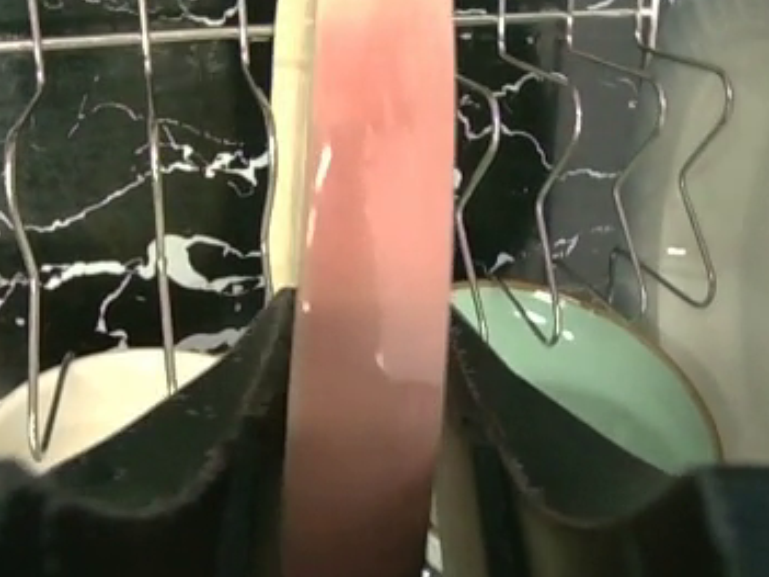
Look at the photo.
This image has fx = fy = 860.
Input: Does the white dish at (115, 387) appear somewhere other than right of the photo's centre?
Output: yes
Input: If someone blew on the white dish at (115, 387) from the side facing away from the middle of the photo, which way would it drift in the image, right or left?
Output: right
